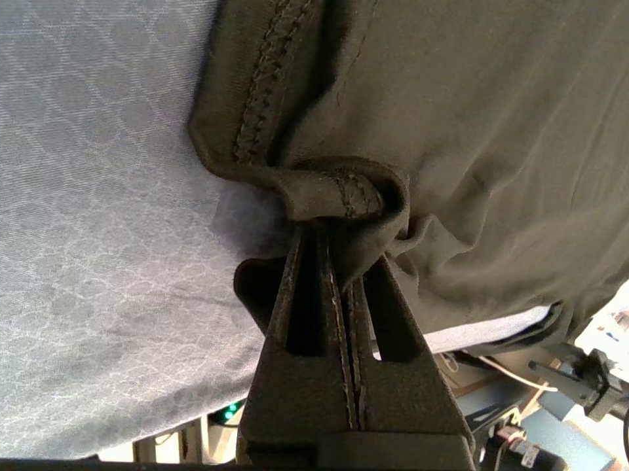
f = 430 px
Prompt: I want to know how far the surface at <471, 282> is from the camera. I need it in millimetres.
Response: 277 mm.

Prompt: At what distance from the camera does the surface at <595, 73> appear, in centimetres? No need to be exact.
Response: 23 cm.

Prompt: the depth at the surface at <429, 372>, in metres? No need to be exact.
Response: 0.08 m.

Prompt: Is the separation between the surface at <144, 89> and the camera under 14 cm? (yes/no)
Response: Yes.

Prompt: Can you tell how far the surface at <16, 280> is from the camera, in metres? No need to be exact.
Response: 0.10 m.

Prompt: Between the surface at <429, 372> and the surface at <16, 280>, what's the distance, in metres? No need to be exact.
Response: 0.09 m.

